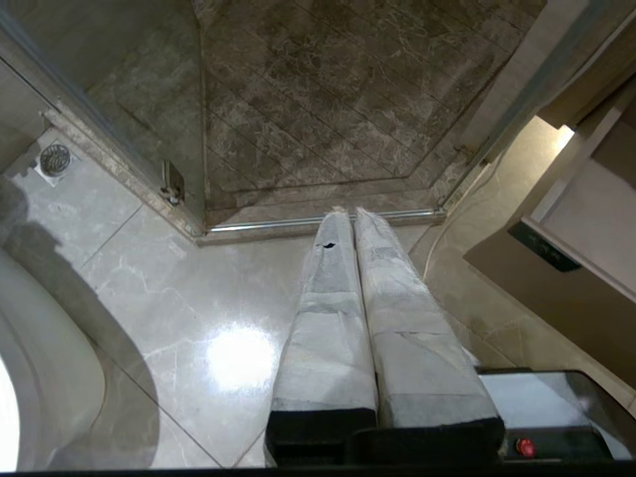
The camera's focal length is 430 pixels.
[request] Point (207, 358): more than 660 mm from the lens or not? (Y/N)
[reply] Y
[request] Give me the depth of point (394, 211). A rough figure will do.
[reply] 1048 mm
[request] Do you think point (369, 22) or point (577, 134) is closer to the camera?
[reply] point (577, 134)
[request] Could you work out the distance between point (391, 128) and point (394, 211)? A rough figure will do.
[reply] 237 mm
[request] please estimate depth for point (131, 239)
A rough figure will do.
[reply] 1078 mm
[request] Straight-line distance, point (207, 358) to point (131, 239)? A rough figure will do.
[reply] 355 mm
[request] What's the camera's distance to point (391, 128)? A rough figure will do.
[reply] 1134 mm
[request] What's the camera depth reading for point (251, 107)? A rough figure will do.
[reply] 1152 mm
